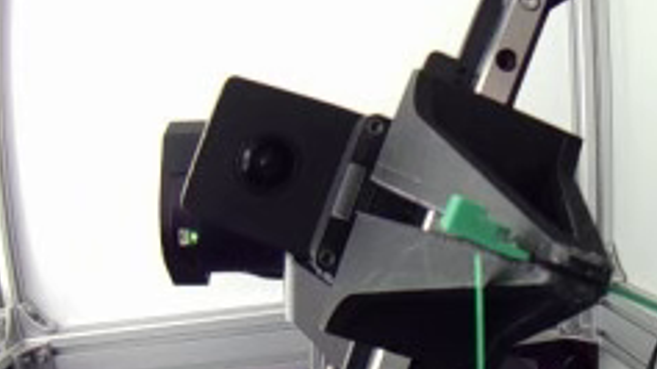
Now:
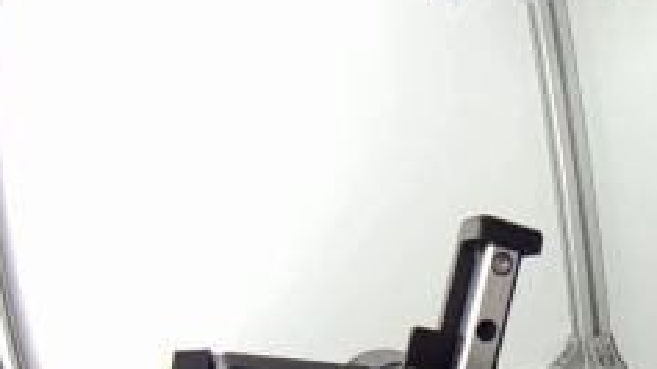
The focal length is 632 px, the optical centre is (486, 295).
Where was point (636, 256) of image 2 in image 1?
[649, 163]
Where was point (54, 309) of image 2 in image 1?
[49, 168]
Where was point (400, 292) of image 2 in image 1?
hidden
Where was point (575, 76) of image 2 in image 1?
out of view
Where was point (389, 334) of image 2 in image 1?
hidden
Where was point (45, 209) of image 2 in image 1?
[53, 66]
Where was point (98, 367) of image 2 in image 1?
[88, 231]
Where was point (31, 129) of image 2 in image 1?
out of view
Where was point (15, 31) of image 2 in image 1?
out of view
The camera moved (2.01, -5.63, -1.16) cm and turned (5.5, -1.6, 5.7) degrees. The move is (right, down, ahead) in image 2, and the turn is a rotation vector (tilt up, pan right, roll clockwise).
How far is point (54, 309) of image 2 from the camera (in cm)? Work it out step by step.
Match in image 1: (49, 168)
Lens distortion: too large to triangulate
Depth by eye ~ 64.8 cm
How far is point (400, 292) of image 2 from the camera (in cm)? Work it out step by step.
Match in image 1: hidden, so can't triangulate
Depth by eye ~ 76.3 cm
